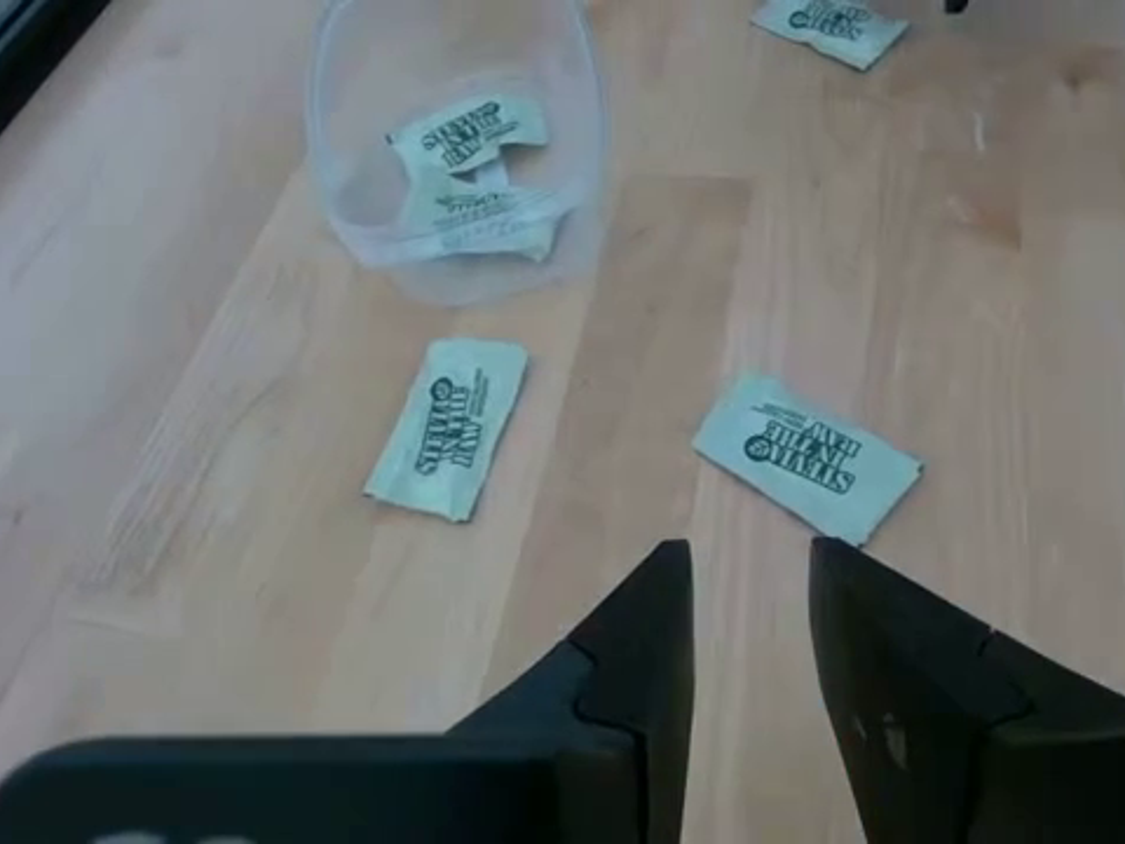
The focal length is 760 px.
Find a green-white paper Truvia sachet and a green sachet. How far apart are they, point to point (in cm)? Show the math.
Green-white paper Truvia sachet: at (821, 465), depth ≈ 21.9 cm
Green sachet: at (430, 470), depth ≈ 23.2 cm
Offset in the image plane ≈ 11.7 cm
Depth offset = 23.2 - 21.9 = 1.3 cm
Total distance = √(offset in the image plane² + depth offset²) = √(11.7² + 1.3²) = 11.8 cm
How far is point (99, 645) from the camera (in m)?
0.22
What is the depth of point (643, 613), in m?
0.08
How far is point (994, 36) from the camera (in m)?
0.30
